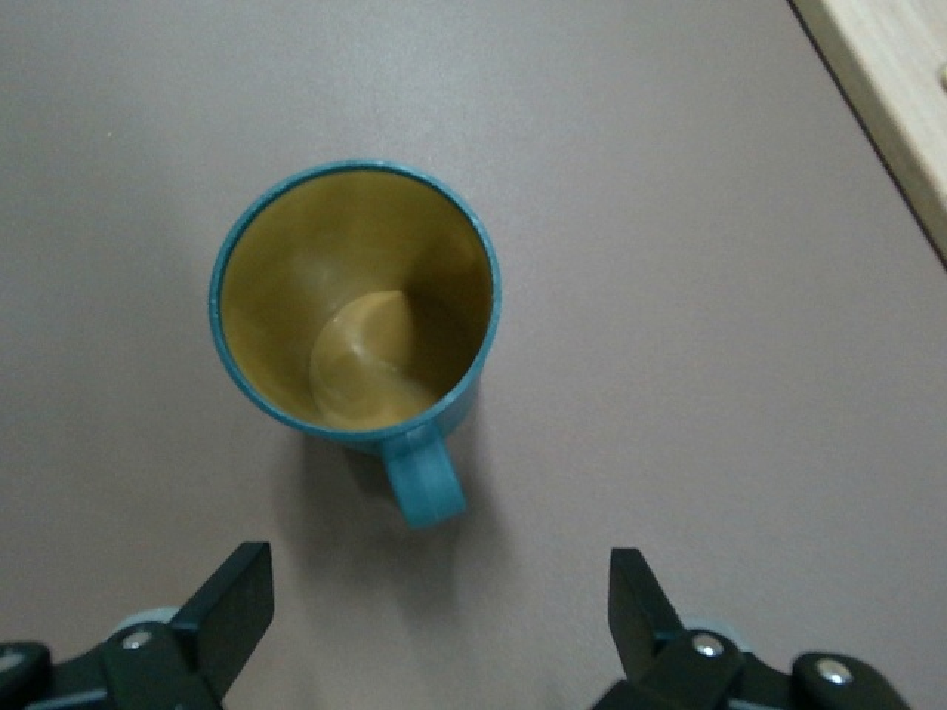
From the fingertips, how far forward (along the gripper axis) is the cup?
3.1 inches
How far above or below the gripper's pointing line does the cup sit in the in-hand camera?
Up: 3.5 inches
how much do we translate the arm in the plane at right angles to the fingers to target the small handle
Left: 0.2 inches and up: 1.2 inches
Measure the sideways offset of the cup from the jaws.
Left: 1.5 inches
